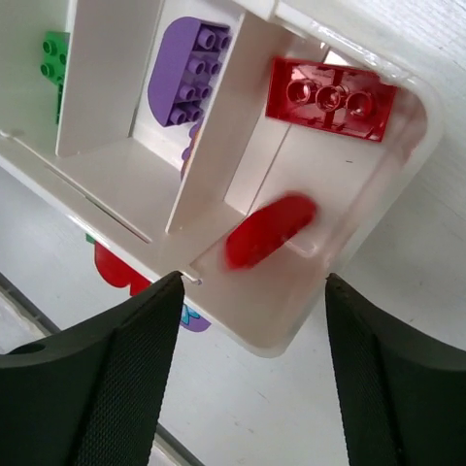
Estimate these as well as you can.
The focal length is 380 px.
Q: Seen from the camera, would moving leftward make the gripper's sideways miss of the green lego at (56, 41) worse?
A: no
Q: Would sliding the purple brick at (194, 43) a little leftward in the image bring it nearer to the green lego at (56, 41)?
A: yes
